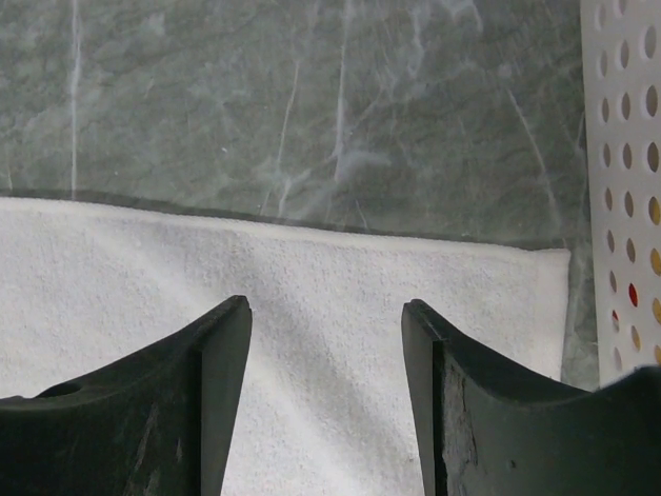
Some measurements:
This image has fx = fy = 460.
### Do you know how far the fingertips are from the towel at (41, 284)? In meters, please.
Estimated at 0.154 meters.

